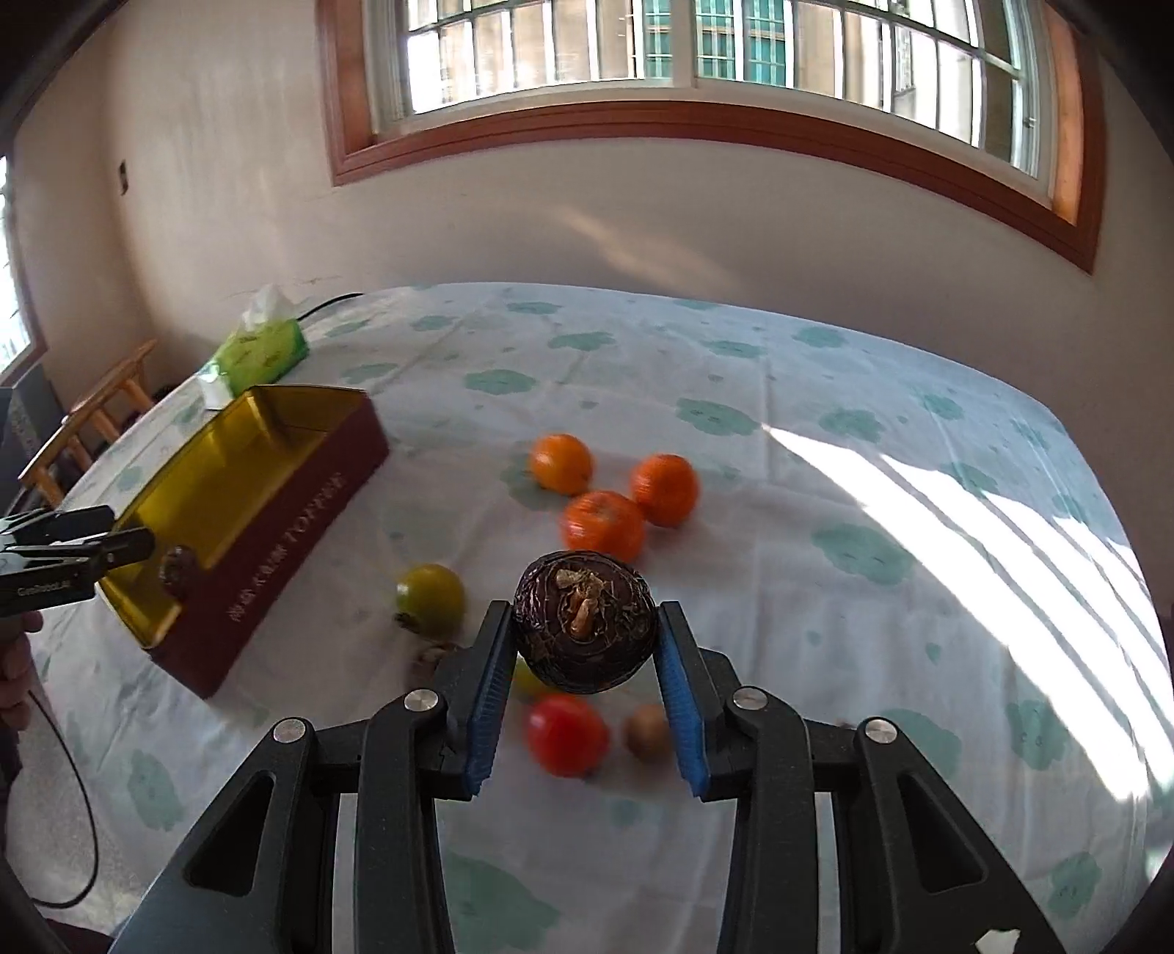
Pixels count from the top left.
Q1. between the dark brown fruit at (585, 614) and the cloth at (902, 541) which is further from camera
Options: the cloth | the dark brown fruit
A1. the cloth

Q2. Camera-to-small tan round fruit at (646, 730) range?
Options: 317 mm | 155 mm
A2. 155 mm

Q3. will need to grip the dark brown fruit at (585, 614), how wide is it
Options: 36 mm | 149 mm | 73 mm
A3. 36 mm

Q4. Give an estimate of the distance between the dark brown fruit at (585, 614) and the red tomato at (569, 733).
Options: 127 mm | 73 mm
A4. 73 mm

